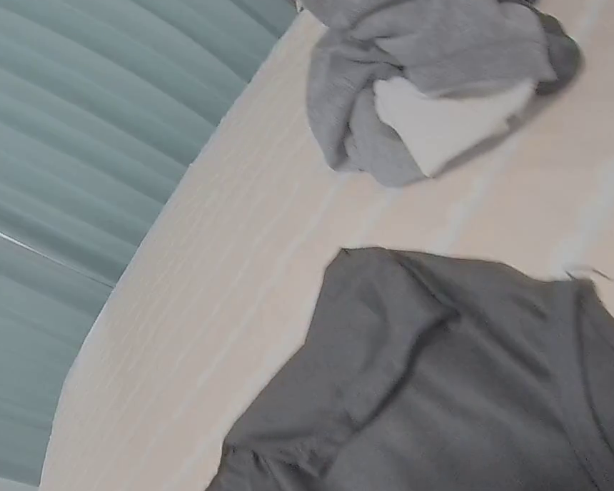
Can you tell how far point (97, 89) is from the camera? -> 1.202 m or so.
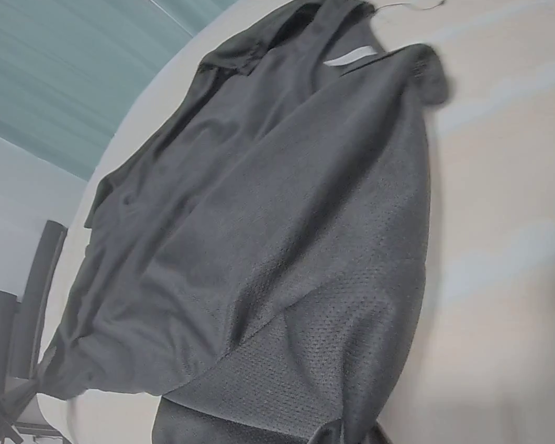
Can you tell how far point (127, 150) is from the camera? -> 0.636 m or so.
